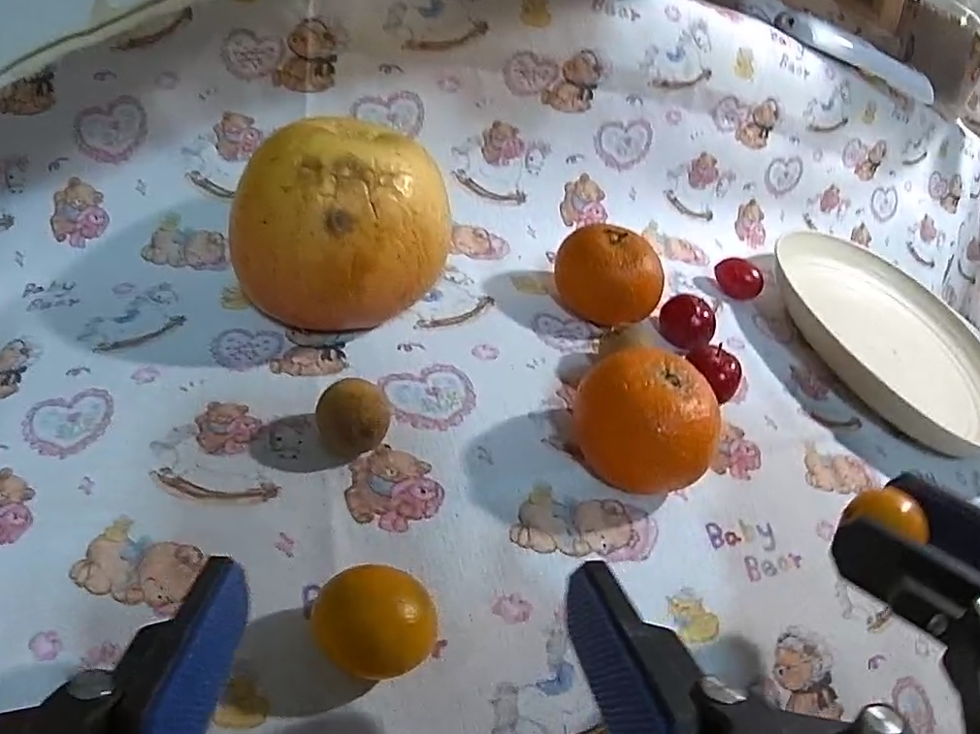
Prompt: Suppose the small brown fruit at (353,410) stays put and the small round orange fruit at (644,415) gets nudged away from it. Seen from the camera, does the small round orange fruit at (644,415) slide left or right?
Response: right

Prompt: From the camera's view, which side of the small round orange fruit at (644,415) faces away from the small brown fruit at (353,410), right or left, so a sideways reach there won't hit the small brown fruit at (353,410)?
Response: right

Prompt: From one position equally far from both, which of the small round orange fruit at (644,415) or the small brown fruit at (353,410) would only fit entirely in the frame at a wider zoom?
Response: the small round orange fruit

